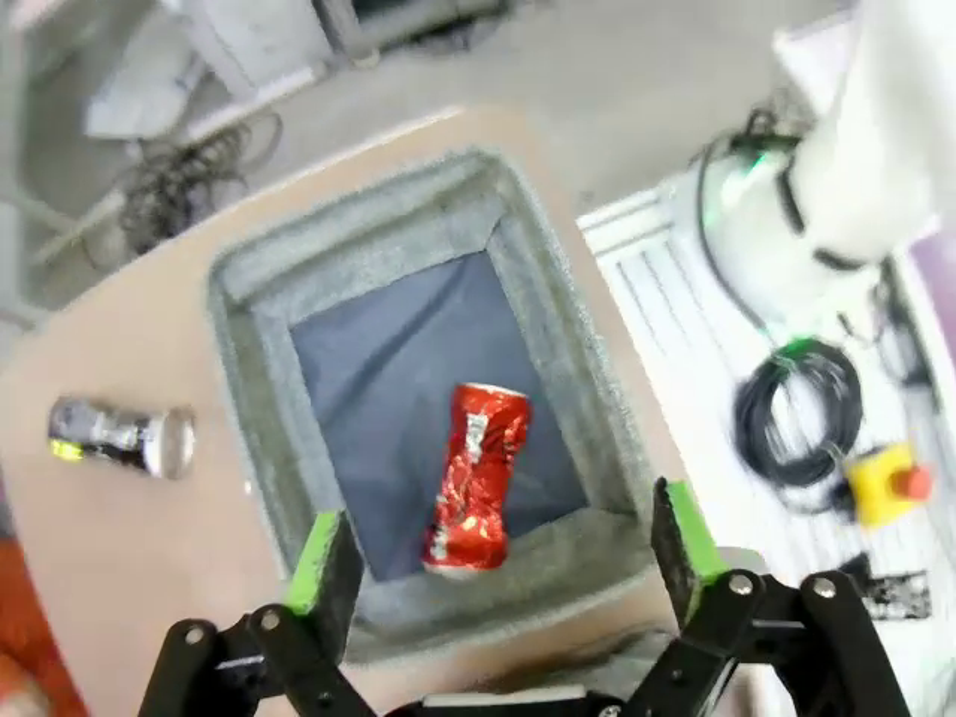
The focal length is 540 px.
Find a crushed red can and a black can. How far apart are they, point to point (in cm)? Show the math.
Crushed red can: pixel (466, 538), depth: about 32.7 cm
Black can: pixel (154, 444), depth: about 33.7 cm
Gap in the image plane: about 23.0 cm
Depth gap = 33.7 - 32.7 = 1.0 cm
Distance = sqrt(gap in the image plane^2 + depth gap^2) = sqrt(23.0^2 + 1.0^2) = 23.0 cm
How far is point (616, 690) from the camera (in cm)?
27.2
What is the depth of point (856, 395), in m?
0.491
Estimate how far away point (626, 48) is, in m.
1.370
